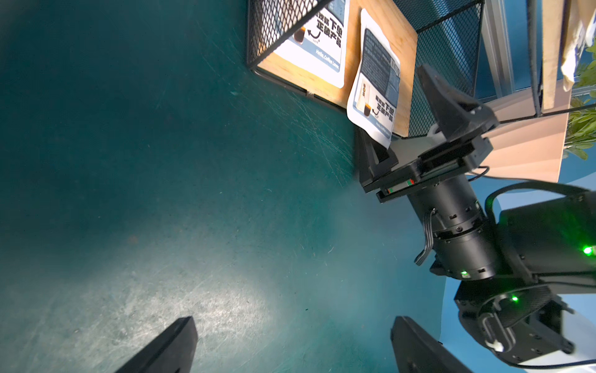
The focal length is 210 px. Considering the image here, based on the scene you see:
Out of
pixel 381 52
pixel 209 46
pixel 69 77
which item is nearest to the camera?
pixel 69 77

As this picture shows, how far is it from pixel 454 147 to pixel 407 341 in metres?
0.167

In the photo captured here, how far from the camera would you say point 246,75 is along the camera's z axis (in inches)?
6.82

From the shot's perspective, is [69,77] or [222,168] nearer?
[69,77]

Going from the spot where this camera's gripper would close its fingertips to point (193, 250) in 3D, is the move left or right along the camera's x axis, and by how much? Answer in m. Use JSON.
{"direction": "left", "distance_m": 0.078}

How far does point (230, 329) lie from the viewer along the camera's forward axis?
18.4cm

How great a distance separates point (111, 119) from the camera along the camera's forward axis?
0.407 ft

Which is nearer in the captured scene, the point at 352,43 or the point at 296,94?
the point at 296,94

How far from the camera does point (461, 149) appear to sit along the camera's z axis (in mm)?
179

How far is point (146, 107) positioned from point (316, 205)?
17.2 cm

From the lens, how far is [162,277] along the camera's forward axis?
0.486ft

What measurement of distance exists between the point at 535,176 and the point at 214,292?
625 mm

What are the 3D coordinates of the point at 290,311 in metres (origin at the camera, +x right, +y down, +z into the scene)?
(-0.005, 0.118, 0.228)

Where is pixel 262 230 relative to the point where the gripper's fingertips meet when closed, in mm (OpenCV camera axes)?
(-31, -20, 100)

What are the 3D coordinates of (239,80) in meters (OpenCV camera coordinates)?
(-0.046, -0.088, 0.169)

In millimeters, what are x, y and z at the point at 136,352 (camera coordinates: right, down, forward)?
(-108, 99, 142)

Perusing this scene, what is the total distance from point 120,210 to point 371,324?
0.372 meters

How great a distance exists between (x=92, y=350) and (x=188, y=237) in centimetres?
8.0

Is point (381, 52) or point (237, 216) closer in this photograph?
point (237, 216)

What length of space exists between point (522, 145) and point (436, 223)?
1.289 feet

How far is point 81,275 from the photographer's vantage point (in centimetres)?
12.2

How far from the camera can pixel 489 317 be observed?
0.184m

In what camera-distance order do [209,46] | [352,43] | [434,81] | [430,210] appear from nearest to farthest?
[209,46] → [434,81] → [430,210] → [352,43]

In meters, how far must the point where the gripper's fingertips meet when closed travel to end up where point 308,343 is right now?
0.194

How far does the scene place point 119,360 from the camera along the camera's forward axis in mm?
136

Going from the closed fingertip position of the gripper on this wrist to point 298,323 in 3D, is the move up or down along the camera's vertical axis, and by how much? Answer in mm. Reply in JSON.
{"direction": "down", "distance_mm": 84}

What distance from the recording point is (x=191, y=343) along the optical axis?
0.079 meters
